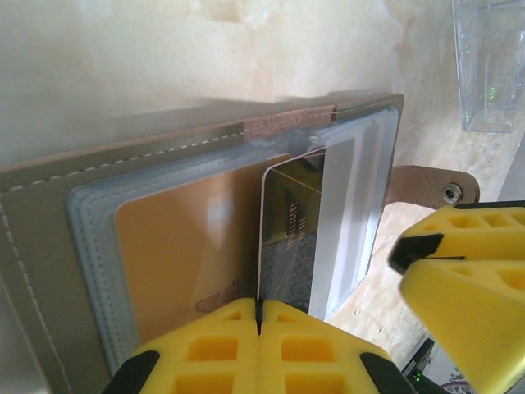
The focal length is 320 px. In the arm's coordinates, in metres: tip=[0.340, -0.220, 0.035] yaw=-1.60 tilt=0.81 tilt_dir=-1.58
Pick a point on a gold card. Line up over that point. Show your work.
Gold card: at (180, 246)
Going straight down, the gripper lands at: (238, 301)
Offset right in the picture ≈ -0.017 m
Offset up in the picture ≈ 0.029 m
Picture right, in the arm's axes = (cos(yaw), sin(yaw)) = (cos(-1.60), sin(-1.60)) = (-0.029, -1.000)
Picture up, in the arm's axes = (-sin(yaw), cos(yaw)) = (1.000, -0.029)
Move = offset right · picture right + offset up · picture up = -0.017 · (-0.029, -1.000) + 0.029 · (1.000, -0.029) = (0.029, 0.016) m
Target = tip + move = (0.340, -0.220) + (0.029, 0.016) = (0.369, -0.204) m
Length of the move = √(0.029² + 0.016²) = 0.033 m
Lined up before the move (within 0.02 m)? 0.033 ≥ 0.02, so no
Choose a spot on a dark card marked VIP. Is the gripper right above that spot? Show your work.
Dark card marked VIP: at (287, 238)
Going straight down, the gripper lands at: (238, 301)
Offset right in the picture ≈ 0.016 m
Offset up in the picture ≈ 0.018 m
Picture right, in the arm's axes = (cos(yaw), sin(yaw)) = (cos(-1.60), sin(-1.60)) = (-0.029, -1.000)
Picture up, in the arm's axes = (-sin(yaw), cos(yaw)) = (1.000, -0.029)
Move = offset right · picture right + offset up · picture up = 0.016 · (-0.029, -1.000) + 0.018 · (1.000, -0.029) = (0.018, -0.017) m
Target = tip + move = (0.340, -0.220) + (0.018, -0.017) = (0.358, -0.237) m
Length of the move = √(0.018² + (-0.017)²) = 0.025 m
Lined up (within 0.02 m)? 0.025 ≥ 0.02, so no
